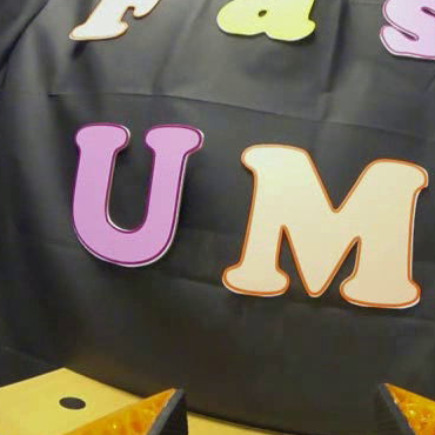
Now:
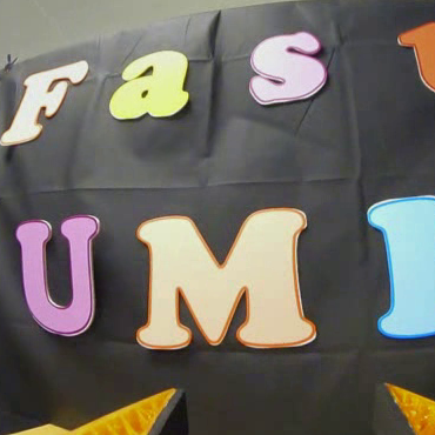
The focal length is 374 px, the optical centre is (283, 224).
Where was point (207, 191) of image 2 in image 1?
[325, 127]
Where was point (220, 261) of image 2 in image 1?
[335, 204]
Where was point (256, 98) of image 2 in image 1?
[387, 46]
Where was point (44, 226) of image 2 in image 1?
[119, 131]
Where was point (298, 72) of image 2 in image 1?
[431, 33]
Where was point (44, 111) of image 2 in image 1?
[132, 10]
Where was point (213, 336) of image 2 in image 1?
[314, 287]
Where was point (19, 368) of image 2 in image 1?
[42, 298]
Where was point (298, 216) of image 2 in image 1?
[420, 174]
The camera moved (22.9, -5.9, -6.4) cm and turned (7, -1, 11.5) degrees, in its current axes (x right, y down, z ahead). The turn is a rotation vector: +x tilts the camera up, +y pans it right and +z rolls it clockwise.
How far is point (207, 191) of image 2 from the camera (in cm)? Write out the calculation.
In image 1: (325, 127)
Lens distortion: too large to triangulate
Depth by eye ~ 79.4 cm
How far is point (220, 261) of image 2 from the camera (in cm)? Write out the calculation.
In image 1: (335, 204)
Lens distortion: too large to triangulate
Depth by eye ~ 74.0 cm
